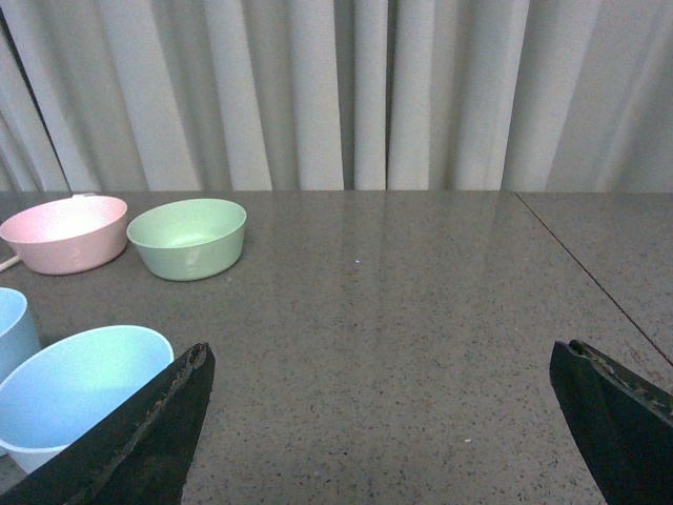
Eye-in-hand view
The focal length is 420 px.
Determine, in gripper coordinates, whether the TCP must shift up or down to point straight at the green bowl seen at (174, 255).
Go down.
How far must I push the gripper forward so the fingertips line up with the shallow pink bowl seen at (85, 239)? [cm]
28.1cm or so.
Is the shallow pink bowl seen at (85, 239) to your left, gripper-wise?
Yes.
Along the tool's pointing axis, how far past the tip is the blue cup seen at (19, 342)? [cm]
10.9cm from the fingertips.
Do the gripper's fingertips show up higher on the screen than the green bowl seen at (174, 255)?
No.
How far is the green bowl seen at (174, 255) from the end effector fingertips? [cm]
Approximately 32.0cm.
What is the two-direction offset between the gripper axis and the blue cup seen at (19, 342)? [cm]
It's 19.4cm to the left and 9.5cm down in the gripper's frame.
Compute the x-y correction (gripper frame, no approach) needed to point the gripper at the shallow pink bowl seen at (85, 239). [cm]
Shift 25.2cm to the left and 11.7cm down.
